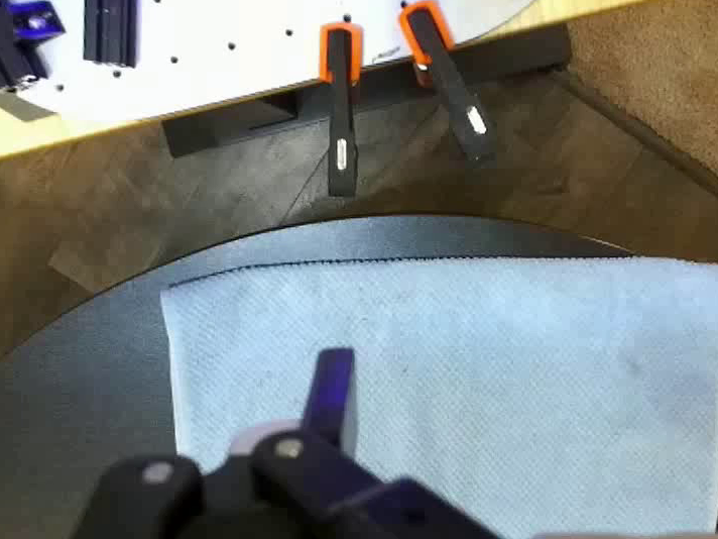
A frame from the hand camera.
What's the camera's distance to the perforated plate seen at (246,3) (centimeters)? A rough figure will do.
Around 56 centimeters.
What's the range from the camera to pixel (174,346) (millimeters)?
Somewhere near 591 millimeters.
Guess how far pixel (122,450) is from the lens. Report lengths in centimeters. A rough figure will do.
61 centimeters.
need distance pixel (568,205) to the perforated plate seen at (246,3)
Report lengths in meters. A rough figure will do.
It comes to 1.02 meters.
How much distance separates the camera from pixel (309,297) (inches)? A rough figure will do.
I'd say 23 inches.
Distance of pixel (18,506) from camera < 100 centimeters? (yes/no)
yes
